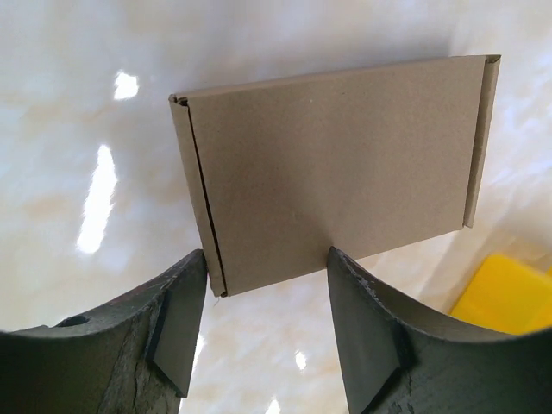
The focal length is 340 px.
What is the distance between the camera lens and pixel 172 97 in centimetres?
11.8

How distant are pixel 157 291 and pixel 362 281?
6.0cm

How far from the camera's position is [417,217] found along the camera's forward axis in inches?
6.22

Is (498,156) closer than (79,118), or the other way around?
(79,118)

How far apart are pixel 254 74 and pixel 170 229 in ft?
0.25

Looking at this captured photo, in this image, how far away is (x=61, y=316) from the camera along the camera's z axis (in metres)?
0.15

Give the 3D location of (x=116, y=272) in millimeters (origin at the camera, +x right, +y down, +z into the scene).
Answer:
(-73, 29, 154)

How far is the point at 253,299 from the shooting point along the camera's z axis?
0.598 ft

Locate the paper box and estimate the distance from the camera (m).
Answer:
(335, 172), 0.137 m

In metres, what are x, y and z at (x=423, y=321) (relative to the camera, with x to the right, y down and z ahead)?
(0.033, 0.025, 0.075)

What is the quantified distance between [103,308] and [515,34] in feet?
0.70

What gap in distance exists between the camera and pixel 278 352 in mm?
203

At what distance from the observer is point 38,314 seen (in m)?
0.15

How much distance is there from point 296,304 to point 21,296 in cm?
13.2

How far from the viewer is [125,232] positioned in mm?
148

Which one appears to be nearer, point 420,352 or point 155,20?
point 420,352

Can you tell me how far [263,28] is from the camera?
13.3 centimetres

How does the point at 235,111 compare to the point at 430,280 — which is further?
the point at 430,280
